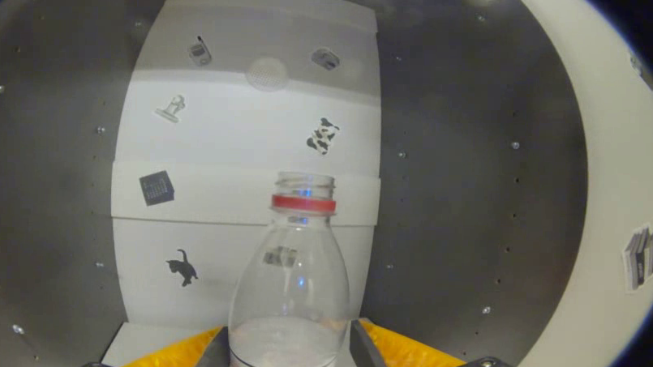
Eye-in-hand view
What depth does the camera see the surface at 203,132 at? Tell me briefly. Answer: About 10.4 inches.
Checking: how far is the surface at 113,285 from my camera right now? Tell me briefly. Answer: 7.8 inches, roughly.
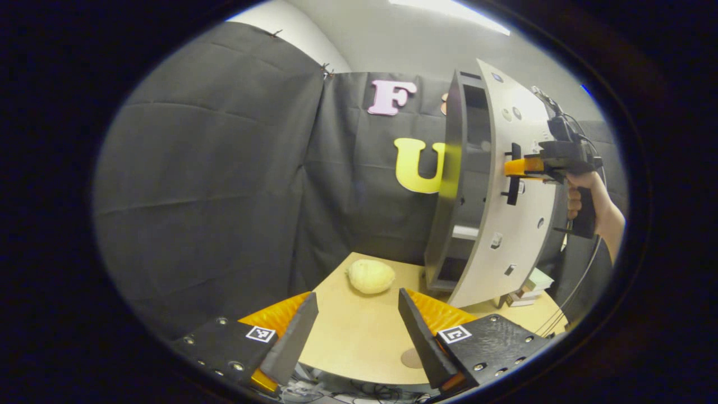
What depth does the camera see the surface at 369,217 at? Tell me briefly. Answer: About 34.8 inches.
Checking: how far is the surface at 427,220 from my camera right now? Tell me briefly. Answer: 32.0 inches, roughly.
